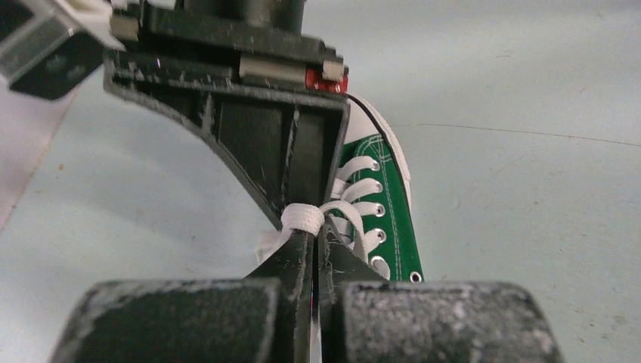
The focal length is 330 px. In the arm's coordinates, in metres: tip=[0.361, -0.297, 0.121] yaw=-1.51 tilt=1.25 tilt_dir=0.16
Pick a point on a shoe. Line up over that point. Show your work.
Shoe: pixel (368, 208)
Going straight down, the gripper lands at: (361, 253)
Offset right in the picture ≈ 0.016 m
Offset up in the picture ≈ 0.018 m
Picture right, in the arm's axes = (cos(yaw), sin(yaw)) = (cos(-1.51), sin(-1.51)) = (0.061, -0.998)
Picture up, in the arm's axes = (-sin(yaw), cos(yaw)) = (0.998, 0.061)
Move = offset right × picture right + offset up × picture up = 0.016 × (0.061, -0.998) + 0.018 × (0.998, 0.061) = (0.019, -0.015) m
New position = tip + move = (0.361, -0.297) + (0.019, -0.015) = (0.380, -0.312) m
Distance to move = √(0.019² + (-0.015)²) = 0.024 m
Lined up before the move (within 0.02 m)? 0.024 ≥ 0.02, so no
